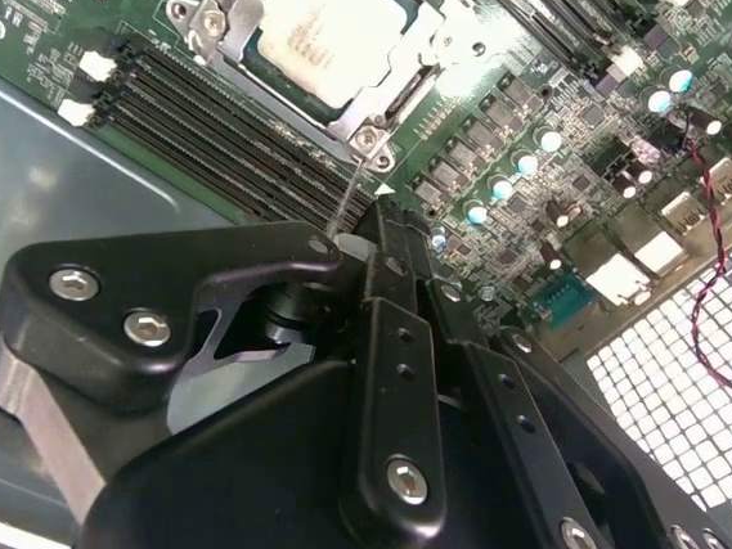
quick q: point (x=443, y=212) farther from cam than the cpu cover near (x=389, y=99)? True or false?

true

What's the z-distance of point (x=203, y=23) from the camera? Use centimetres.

Somewhere near 17.5 centimetres.

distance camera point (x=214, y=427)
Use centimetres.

Approximately 6.6 centimetres.

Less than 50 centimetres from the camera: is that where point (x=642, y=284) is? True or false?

true

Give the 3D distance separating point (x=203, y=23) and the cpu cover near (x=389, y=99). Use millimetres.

Just about 71 millimetres.

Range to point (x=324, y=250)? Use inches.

Point (x=324, y=250) sits about 4.3 inches away.

